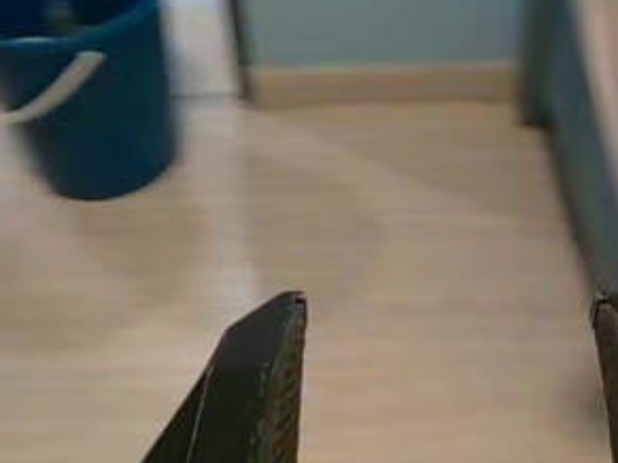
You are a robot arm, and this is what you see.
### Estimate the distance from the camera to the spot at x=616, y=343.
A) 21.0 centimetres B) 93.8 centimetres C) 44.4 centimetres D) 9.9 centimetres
D) 9.9 centimetres

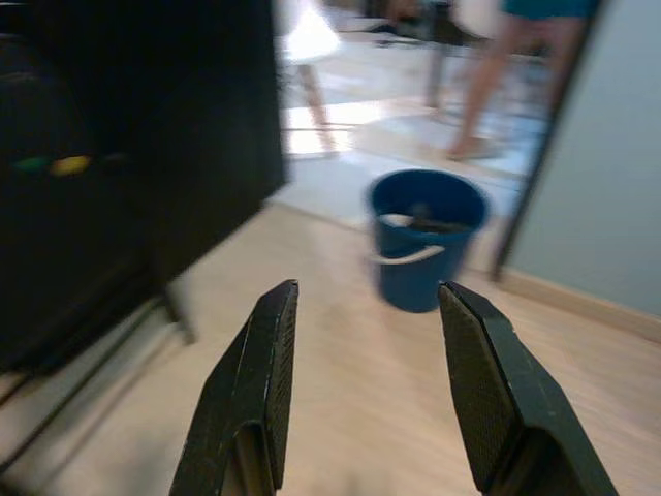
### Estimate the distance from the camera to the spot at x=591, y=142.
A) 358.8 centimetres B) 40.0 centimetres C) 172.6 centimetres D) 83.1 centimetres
D) 83.1 centimetres

